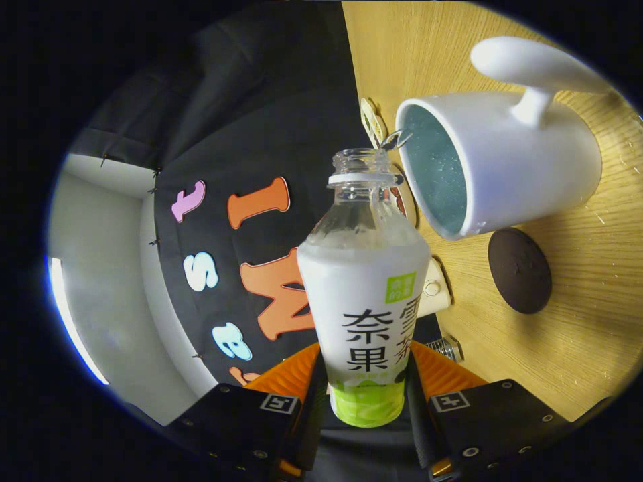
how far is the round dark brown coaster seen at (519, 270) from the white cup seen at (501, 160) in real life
20.0 cm
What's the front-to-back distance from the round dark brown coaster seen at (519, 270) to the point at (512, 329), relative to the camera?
3.4 cm
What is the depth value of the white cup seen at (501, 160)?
5.6 cm
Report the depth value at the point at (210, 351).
90.4 cm
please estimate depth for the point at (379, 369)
9.1 cm
